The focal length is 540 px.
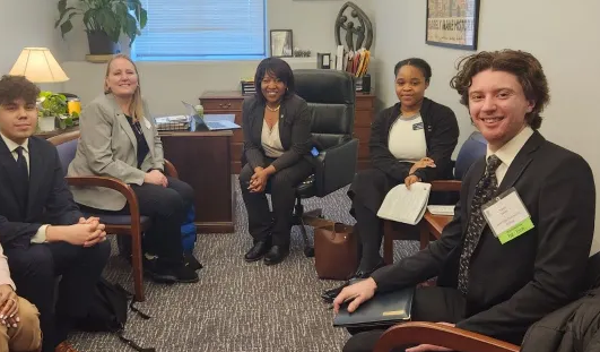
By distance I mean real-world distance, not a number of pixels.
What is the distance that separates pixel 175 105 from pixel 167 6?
1038mm

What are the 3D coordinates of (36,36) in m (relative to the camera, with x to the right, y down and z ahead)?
(-2.33, -1.23, 4.55)

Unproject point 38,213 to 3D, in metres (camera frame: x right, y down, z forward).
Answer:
(-1.13, 0.16, 2.27)

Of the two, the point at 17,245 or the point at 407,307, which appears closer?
the point at 407,307

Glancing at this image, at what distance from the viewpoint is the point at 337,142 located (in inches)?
147

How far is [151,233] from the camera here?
3.01 m

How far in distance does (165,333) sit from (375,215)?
1214 millimetres

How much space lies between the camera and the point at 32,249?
209cm

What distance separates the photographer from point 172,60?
5532 millimetres

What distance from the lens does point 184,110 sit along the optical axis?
5572 millimetres

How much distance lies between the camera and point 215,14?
5534 millimetres

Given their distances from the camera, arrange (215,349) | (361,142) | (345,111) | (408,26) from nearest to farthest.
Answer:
(215,349), (345,111), (408,26), (361,142)

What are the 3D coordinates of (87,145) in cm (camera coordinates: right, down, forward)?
(-112, -16, 277)

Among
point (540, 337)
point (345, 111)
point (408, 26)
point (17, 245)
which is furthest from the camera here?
point (408, 26)

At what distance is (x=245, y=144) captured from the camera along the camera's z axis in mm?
3475

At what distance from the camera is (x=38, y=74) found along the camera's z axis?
363 centimetres

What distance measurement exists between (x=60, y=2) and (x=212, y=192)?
8.59 ft

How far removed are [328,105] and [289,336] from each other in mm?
1704

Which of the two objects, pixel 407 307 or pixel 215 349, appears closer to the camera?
pixel 407 307

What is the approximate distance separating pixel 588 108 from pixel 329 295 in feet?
4.92

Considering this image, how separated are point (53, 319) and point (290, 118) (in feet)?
5.82

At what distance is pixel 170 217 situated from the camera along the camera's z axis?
292 cm
